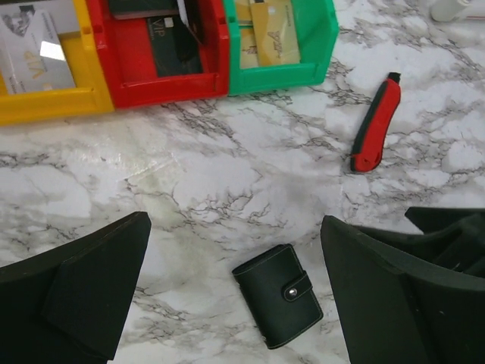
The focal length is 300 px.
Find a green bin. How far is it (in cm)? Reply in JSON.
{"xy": [315, 18], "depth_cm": 33.4}
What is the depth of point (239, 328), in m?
0.36
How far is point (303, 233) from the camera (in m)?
0.38
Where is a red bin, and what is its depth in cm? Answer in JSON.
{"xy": [123, 45], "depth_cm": 33.2}
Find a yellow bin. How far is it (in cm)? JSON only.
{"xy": [89, 98], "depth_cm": 28.9}
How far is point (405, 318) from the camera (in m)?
0.07
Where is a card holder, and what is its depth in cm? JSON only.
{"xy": [275, 284], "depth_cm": 34.5}
